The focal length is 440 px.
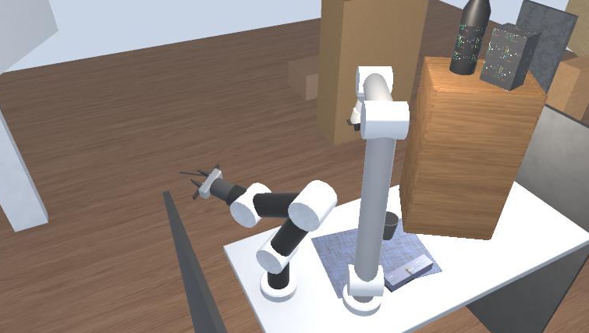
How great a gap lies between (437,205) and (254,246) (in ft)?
2.145

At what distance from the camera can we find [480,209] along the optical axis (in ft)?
4.932

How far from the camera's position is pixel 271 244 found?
4.145 ft

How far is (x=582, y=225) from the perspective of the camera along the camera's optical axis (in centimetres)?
163.6

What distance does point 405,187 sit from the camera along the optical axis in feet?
5.407

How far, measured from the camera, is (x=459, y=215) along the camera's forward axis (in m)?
1.531

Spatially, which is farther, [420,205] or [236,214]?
[420,205]

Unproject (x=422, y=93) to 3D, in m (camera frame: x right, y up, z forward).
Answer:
(0.423, 0.243, 1.447)

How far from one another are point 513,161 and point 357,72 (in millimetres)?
560

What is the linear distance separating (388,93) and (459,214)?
618 mm

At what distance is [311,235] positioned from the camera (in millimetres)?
1598

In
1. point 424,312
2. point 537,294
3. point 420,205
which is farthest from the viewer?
point 537,294

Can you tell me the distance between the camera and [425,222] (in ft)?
5.150

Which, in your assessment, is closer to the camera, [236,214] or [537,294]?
[236,214]

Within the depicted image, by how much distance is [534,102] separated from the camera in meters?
1.247

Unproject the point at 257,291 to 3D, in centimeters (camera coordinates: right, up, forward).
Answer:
(-12.1, -40.2, 140.3)

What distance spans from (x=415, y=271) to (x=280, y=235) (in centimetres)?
50.3

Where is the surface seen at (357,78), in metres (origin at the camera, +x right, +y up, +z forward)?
(0.195, 0.273, 1.348)

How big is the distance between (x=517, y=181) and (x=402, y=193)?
20.96 inches

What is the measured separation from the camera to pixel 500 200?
1.471m

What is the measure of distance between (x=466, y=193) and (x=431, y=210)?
0.134 m

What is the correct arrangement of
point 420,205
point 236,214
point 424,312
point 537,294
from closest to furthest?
point 236,214
point 424,312
point 420,205
point 537,294
